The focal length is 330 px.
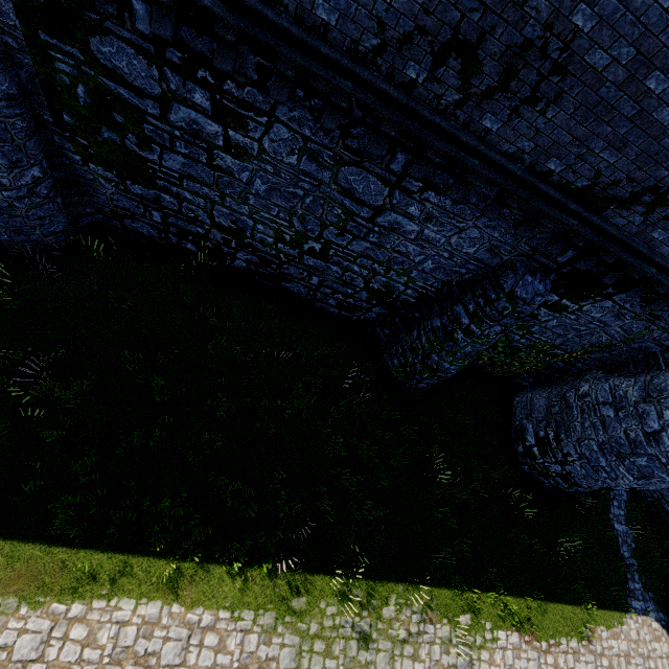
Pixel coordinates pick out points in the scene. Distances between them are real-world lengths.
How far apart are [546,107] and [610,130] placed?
1155mm

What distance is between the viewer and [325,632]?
8.84m

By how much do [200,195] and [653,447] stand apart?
595 inches

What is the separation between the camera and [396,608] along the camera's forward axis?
9781mm

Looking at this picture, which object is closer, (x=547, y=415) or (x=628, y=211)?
(x=628, y=211)

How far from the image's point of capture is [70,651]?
6918 millimetres

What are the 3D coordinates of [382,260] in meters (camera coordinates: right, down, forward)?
(1.39, -2.15, 9.75)

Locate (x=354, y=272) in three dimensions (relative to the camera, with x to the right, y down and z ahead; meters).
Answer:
(0.64, -1.94, 10.44)

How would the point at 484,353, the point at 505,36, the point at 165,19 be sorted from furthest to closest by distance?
the point at 484,353 > the point at 165,19 > the point at 505,36

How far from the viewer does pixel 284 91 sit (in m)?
5.97

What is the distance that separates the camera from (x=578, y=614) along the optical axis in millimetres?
12219

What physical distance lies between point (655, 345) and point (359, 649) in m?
13.1

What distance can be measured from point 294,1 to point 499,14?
108 inches

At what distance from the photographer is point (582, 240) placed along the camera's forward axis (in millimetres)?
7496

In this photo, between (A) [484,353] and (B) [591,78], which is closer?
(B) [591,78]

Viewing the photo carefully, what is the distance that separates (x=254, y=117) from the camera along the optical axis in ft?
21.8

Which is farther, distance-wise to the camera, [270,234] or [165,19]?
[270,234]

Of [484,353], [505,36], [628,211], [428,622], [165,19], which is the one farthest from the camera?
[484,353]

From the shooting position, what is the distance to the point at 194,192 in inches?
341

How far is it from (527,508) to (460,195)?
12679mm

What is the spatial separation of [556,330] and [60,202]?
50.7 ft

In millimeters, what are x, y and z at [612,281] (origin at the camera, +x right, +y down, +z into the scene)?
(7201, -1370, 8680)

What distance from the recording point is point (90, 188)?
9172 millimetres
